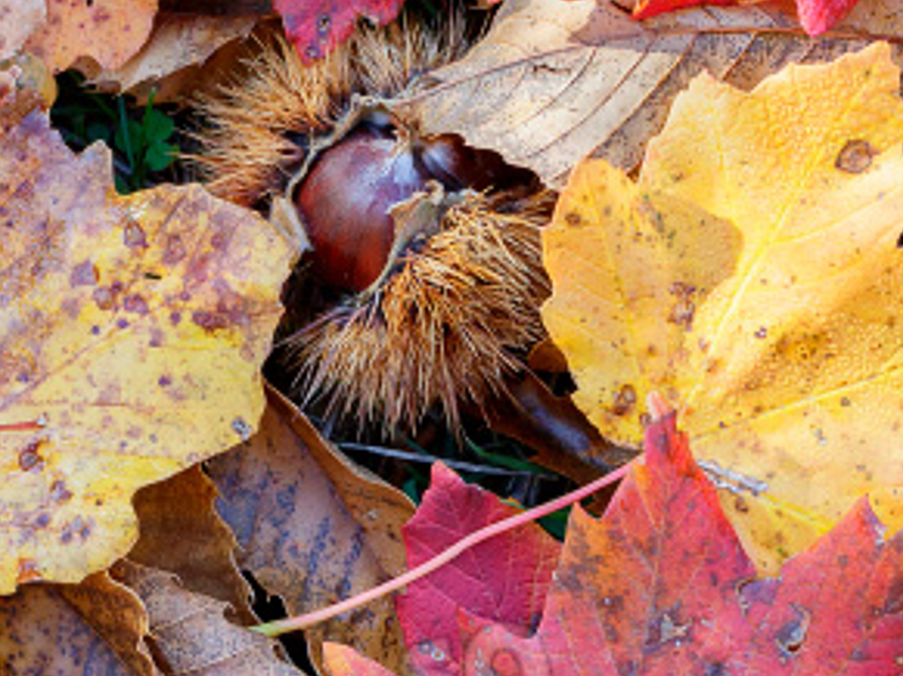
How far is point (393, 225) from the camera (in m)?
0.672
